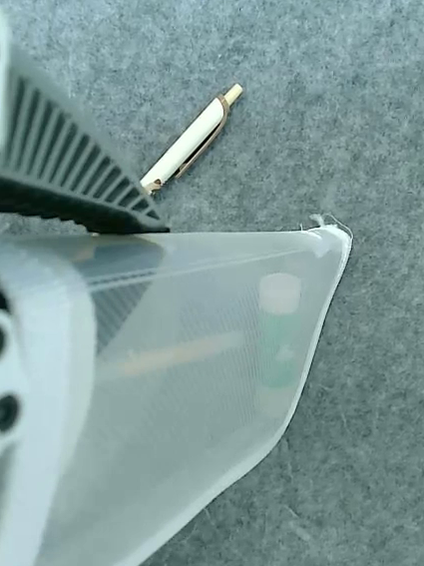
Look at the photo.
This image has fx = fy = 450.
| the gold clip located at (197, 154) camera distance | 24.6 cm |
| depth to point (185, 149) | 24.1 cm |
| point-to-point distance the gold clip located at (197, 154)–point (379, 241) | 11.2 cm |
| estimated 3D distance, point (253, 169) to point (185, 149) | 4.0 cm |
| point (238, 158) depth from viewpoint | 24.9 cm |
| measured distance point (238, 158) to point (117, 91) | 7.6 cm |
